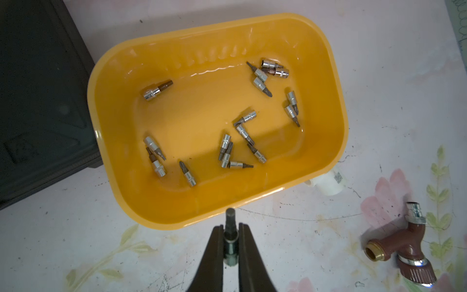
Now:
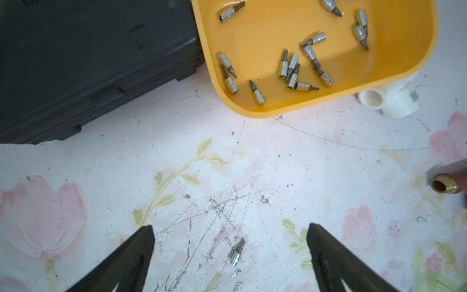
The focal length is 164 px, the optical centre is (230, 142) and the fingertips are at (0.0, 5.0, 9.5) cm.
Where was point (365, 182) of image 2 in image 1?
[305, 254]
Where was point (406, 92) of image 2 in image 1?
[331, 175]
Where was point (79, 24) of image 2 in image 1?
out of view
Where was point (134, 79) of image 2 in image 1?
[18, 190]
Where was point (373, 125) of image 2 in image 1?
[309, 196]
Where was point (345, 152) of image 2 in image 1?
[283, 226]
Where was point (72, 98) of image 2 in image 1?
out of view
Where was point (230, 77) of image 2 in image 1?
[157, 160]
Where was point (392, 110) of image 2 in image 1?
[322, 188]
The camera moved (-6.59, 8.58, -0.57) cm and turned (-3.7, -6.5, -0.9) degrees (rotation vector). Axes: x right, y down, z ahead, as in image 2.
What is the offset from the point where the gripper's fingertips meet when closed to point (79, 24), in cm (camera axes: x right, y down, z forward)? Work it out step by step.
In image 1: out of view, so can't triangulate
Depth by eye ~ 14.9 cm
Right of the camera ~ -13.8 cm
Down from the camera ~ -10.1 cm
Offset = (right, down, depth) - fingertips = (-13.8, -10.1, 14.9) - (0.0, 5.0, 9.5) = (-13.8, -15.1, 5.4) cm
Would closing now pinch that exact spot? no
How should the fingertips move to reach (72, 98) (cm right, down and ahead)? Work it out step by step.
In image 1: out of view, so can't triangulate
Depth by eye ~ 15.5 cm
Right of the camera ~ -15.0 cm
Down from the camera ~ -3.9 cm
Offset = (right, down, depth) - fingertips = (-15.0, -3.9, 15.5) - (0.0, 5.0, 9.5) = (-15.0, -8.9, 6.0) cm
Would closing now pinch that exact spot? no
